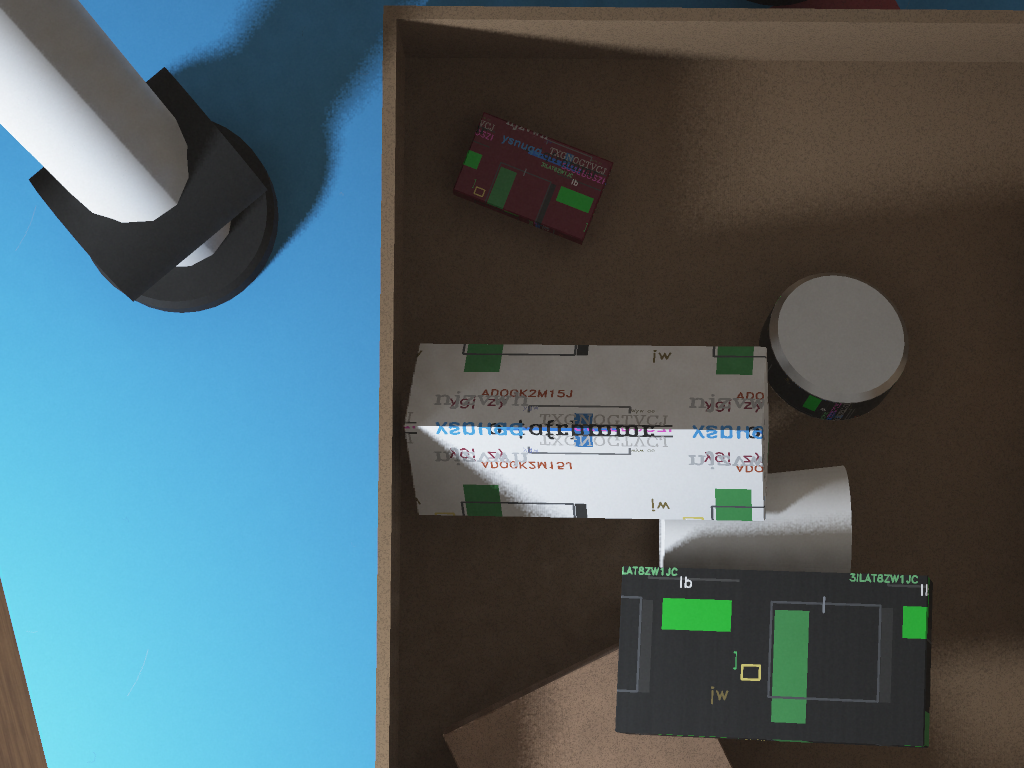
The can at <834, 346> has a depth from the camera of 1.51 m.
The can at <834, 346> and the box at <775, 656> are 0.20 m apart.
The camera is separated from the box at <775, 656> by 1.43 m.
